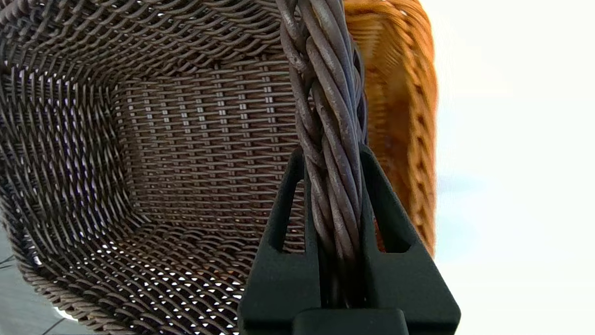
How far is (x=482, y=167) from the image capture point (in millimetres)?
298

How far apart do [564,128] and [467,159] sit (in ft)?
0.26

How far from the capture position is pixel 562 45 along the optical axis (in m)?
0.27

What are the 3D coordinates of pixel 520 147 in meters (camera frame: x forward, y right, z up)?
(0.287, 0.199, 0.018)

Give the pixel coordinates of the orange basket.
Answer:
[402,135]

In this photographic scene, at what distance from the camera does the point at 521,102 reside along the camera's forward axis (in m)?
0.28

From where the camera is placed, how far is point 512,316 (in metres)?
0.32

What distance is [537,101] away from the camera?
27.5 cm

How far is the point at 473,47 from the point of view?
275 mm

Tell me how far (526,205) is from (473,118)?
0.10m

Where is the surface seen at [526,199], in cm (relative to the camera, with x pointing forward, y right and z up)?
(29.6, 21.0, -2.9)

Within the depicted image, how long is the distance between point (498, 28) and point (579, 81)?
0.256ft

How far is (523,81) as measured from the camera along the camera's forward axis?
10.77 inches

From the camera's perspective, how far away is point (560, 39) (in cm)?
26.5

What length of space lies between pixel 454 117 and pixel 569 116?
9.1 centimetres
